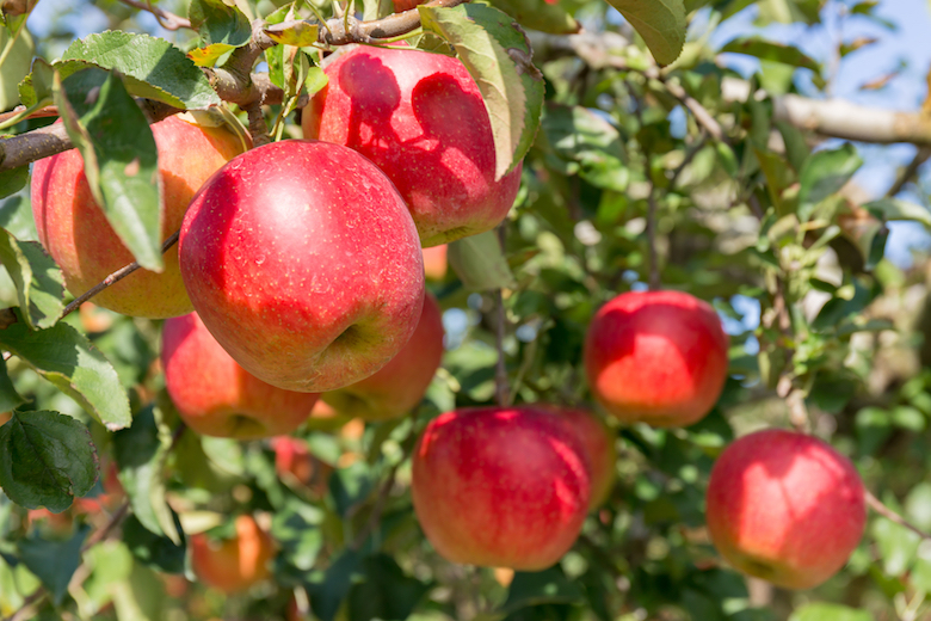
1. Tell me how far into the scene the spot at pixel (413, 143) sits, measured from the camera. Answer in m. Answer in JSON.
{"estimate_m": 0.434}
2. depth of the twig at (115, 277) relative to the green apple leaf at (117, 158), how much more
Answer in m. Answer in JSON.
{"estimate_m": 0.056}
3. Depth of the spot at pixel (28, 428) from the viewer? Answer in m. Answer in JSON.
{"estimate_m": 0.408}
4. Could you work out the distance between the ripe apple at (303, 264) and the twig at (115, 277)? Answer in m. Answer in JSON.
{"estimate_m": 0.072}
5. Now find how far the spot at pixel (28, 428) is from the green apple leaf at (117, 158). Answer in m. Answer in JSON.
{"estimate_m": 0.134}
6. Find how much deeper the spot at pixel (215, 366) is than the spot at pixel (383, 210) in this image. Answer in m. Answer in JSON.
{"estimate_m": 0.179}
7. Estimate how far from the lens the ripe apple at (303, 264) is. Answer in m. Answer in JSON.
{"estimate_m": 0.376}
